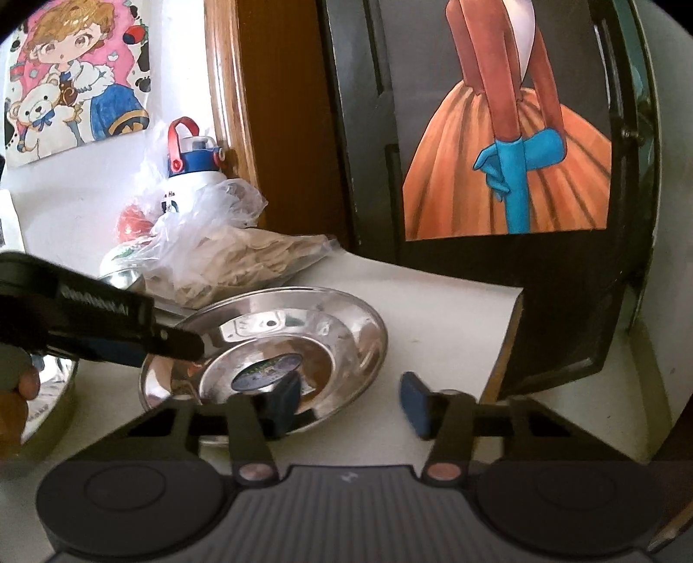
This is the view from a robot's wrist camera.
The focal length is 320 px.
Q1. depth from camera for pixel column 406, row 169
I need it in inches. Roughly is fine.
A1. approx. 24 in

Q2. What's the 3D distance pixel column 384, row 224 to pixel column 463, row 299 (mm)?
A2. approx. 456 mm

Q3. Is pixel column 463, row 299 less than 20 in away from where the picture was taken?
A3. yes

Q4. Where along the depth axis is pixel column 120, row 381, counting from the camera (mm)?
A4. approx. 199 mm

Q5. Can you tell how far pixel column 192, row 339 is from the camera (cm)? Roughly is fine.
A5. approx. 16 cm

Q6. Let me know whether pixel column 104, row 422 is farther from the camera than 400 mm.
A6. no

